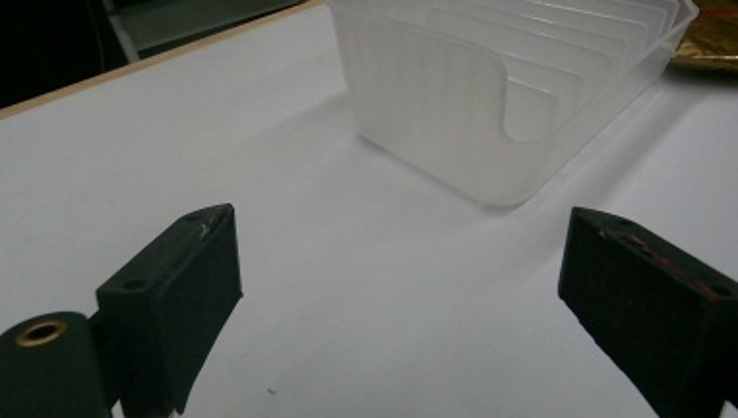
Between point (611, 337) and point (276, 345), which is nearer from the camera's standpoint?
point (611, 337)

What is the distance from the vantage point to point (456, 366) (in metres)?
0.17

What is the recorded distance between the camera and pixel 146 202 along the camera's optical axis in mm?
263

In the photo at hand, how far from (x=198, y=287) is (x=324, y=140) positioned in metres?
0.23

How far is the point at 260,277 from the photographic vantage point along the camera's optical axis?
21.5 centimetres

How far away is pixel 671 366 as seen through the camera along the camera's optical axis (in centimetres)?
7.0

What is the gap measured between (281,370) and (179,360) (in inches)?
4.61

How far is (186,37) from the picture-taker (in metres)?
1.61

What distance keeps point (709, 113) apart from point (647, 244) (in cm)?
29.8

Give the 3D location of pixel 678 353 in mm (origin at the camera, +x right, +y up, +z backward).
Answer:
(50, -23, -68)

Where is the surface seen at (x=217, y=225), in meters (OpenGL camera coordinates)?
(-0.031, -0.003, -0.084)

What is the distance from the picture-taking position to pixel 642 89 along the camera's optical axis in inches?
11.99

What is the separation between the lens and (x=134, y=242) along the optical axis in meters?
0.24

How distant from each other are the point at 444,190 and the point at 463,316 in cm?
8.7

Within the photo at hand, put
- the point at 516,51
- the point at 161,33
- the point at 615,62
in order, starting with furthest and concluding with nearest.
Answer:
the point at 161,33 > the point at 516,51 > the point at 615,62

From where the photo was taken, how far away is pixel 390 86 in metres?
0.24

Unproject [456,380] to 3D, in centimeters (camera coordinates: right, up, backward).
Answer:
(3.5, -6.9, -17.0)

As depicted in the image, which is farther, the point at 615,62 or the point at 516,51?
the point at 516,51

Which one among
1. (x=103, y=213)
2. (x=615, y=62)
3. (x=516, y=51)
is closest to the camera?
(x=103, y=213)

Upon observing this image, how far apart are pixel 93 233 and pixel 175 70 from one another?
0.22 metres

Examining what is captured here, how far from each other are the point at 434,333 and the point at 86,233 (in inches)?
8.32

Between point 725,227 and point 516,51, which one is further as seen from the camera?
point 516,51

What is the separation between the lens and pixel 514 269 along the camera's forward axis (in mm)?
209
